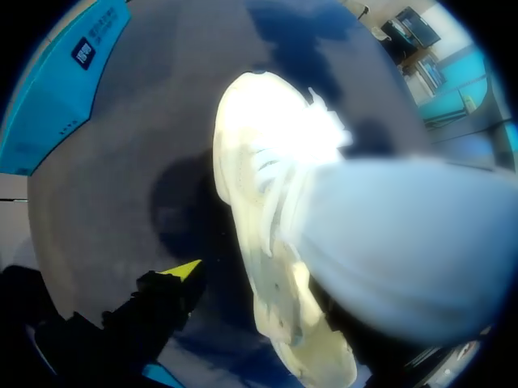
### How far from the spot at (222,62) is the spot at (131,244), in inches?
It comes to 9.8 inches.

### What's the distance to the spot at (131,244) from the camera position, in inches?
5.9 inches, roughly.

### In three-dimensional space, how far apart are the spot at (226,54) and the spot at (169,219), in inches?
My estimate is 8.7 inches.

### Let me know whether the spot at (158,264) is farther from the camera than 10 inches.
no

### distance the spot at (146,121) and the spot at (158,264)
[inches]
Looks like 6.5 inches.

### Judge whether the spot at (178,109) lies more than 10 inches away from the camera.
no

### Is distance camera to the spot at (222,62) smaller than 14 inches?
yes

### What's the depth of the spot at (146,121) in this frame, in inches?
The spot at (146,121) sits about 6.1 inches away.

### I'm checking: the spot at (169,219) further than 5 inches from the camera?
yes

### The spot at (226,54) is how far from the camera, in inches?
It's 6.6 inches away.

